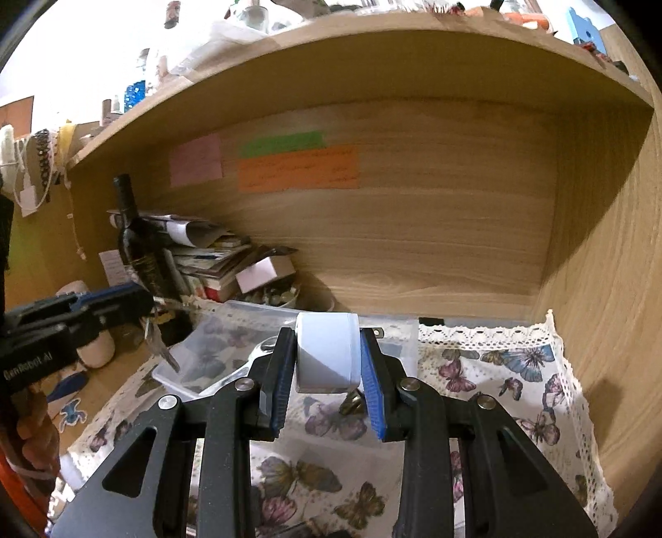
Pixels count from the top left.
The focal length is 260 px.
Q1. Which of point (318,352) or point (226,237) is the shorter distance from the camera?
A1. Point (318,352).

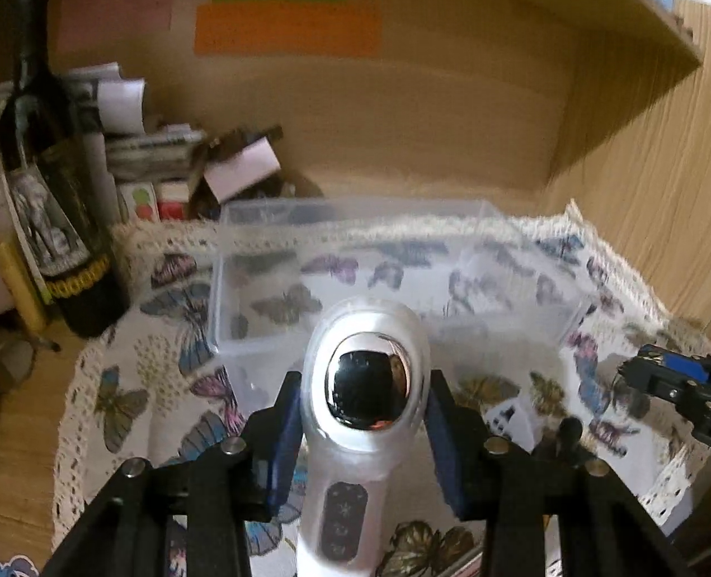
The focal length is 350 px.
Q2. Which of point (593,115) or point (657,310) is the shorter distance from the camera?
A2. Point (657,310).

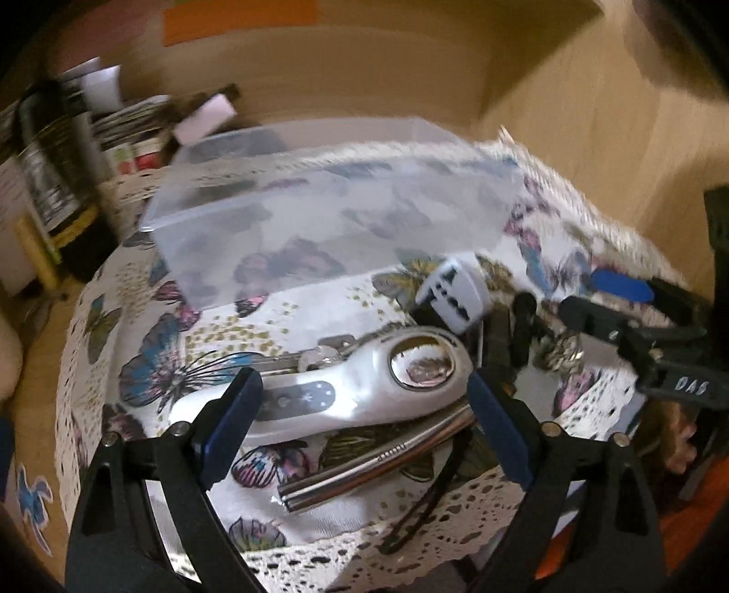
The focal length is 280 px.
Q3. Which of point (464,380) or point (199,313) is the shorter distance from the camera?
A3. Point (464,380).

